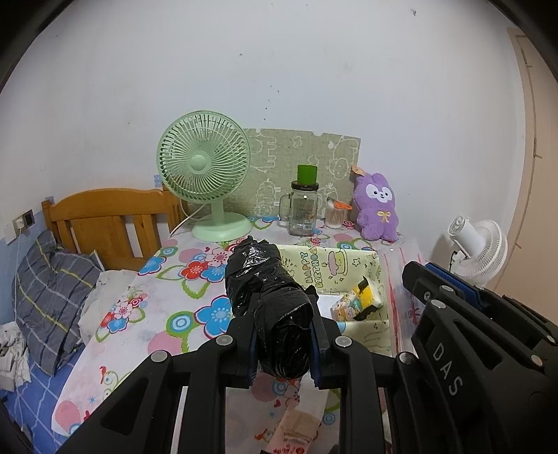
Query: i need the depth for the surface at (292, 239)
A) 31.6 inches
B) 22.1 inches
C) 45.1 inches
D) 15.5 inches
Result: B)
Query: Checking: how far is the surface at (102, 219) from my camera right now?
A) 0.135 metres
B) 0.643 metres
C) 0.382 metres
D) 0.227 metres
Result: B)
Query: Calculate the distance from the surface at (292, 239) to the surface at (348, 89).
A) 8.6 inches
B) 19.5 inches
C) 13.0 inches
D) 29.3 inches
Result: B)
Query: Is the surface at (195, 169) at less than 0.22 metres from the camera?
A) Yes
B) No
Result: B)
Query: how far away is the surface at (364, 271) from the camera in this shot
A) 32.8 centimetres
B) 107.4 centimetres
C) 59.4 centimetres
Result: A)
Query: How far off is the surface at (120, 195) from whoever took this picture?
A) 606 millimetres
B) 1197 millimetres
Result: A)
